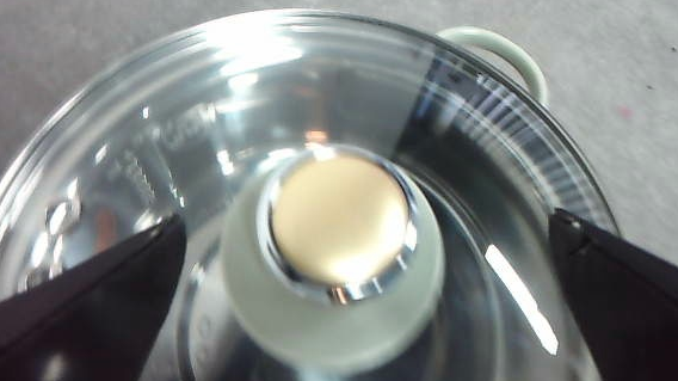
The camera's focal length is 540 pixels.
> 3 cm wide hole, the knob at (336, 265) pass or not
No
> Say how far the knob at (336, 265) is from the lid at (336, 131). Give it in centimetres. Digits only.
14.0
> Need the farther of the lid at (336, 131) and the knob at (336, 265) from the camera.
lid
